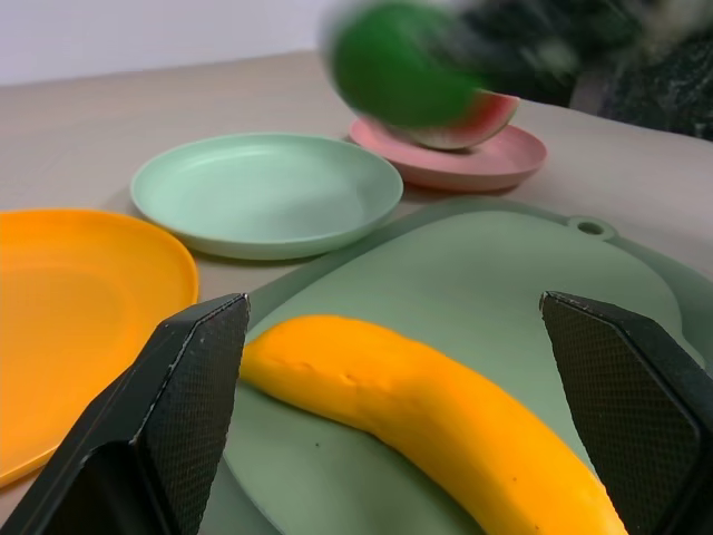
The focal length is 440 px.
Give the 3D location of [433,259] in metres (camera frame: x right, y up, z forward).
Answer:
(0.049, 0.007, 0.282)

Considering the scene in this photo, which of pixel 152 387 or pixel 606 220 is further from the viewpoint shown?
pixel 606 220

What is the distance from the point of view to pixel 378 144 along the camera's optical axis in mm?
437

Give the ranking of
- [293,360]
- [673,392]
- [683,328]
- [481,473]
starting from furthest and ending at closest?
[683,328], [293,360], [481,473], [673,392]

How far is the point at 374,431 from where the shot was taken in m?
0.15

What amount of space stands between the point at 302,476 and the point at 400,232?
18.9 cm

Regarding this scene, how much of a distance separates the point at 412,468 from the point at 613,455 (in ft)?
0.30

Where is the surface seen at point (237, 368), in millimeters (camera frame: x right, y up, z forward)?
(-26, -21, 94)

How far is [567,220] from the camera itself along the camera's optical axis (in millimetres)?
337

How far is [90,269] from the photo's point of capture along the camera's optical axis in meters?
0.25

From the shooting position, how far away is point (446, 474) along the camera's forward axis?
0.13 meters

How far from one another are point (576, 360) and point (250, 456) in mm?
122

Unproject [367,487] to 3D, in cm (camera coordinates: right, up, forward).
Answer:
(0.3, -7.6, 15.2)

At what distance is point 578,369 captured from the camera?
86 mm

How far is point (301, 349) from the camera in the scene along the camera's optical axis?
0.17 metres

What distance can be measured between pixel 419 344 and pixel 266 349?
0.06m

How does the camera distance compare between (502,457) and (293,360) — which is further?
(293,360)

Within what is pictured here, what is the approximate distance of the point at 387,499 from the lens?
148mm

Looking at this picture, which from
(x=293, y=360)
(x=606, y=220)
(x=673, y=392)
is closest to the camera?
(x=673, y=392)

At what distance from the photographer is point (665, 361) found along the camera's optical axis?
65mm

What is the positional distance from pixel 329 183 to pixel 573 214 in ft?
0.66

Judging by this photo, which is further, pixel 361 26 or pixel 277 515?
pixel 361 26

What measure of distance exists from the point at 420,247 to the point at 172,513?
244 millimetres
